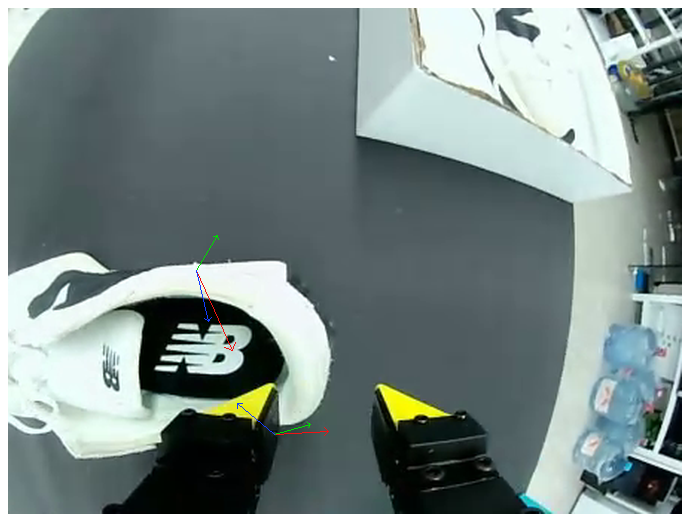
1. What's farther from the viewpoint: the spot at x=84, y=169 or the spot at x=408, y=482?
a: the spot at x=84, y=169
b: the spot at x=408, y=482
a
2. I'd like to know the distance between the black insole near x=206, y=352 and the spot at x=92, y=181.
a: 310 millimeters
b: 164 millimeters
b
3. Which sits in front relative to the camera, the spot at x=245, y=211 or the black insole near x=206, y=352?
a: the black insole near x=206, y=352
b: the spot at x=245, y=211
a
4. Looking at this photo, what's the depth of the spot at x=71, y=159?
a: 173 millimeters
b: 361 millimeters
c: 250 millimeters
a
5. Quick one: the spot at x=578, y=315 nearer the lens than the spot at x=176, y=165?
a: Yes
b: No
b
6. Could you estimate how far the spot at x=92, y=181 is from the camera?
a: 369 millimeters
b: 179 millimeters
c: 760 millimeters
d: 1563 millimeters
b
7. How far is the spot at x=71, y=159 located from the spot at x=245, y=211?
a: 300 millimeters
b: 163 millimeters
b
